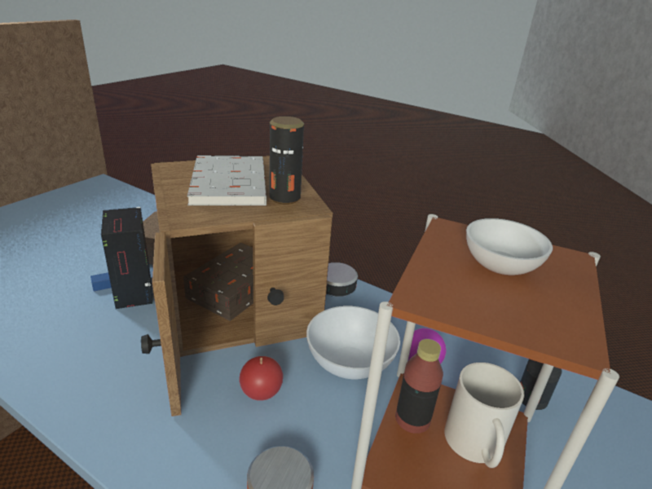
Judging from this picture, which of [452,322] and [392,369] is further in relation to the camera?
[392,369]

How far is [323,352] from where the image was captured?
836 millimetres

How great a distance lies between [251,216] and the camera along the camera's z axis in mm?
749

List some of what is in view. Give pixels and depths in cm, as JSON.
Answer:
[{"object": "box", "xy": [126, 257], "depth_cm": 86.5}, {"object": "block", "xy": [100, 281], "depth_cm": 94.9}, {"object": "bowl", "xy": [348, 341], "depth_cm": 86.9}]

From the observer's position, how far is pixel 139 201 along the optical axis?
130.3 cm

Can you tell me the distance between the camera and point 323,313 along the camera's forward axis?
0.85 meters

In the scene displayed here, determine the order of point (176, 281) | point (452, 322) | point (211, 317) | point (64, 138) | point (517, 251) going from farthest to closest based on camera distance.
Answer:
point (64, 138) > point (176, 281) > point (211, 317) > point (517, 251) > point (452, 322)

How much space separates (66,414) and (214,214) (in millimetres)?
364

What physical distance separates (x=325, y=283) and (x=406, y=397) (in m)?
0.24

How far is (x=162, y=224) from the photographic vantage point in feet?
2.32

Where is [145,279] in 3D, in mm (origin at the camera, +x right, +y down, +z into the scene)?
(-340, 67, 901)

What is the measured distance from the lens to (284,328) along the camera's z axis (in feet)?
2.78

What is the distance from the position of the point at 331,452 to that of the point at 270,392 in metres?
0.12

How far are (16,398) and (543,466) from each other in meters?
0.78

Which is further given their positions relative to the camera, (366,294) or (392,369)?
(366,294)

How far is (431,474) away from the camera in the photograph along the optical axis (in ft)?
2.12

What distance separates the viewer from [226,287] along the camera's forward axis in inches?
34.93

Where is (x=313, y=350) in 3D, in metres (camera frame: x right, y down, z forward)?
(-0.020, 0.169, 0.768)
